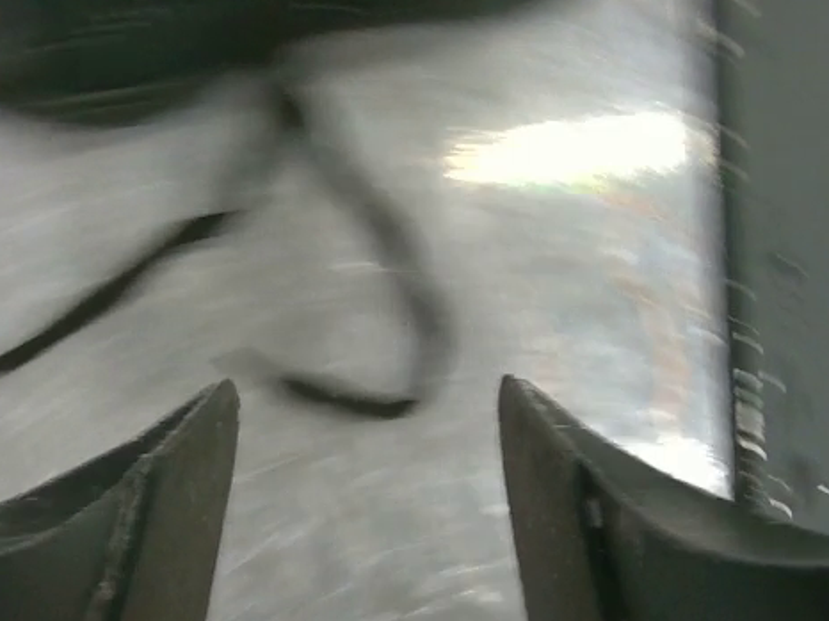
Prompt: Q: how far are the fingertips from the matte black canvas shoe at (73, 0)? Reply in plain English.
Response: About 16.2 centimetres.

